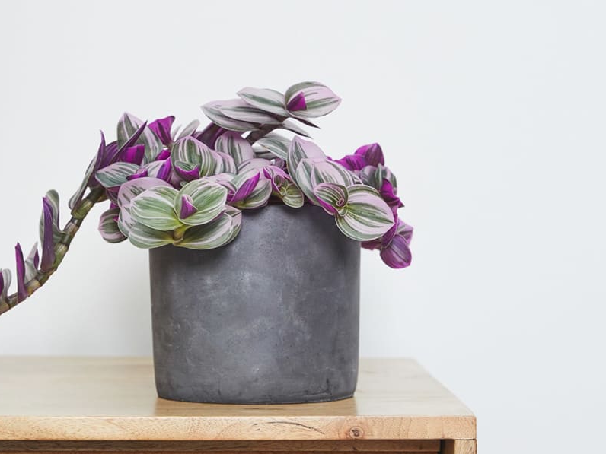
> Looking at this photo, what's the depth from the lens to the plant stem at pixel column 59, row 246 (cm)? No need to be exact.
The camera is 85 cm from the plant stem at pixel column 59, row 246.
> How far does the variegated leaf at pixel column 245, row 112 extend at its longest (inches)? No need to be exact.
Maybe 2 in.
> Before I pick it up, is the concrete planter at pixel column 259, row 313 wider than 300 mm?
no
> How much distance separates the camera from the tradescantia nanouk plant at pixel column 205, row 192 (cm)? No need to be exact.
79 cm from the camera.
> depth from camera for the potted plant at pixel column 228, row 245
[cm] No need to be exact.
That's 82 cm.
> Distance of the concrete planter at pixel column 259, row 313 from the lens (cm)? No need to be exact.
It's roughly 82 cm from the lens.
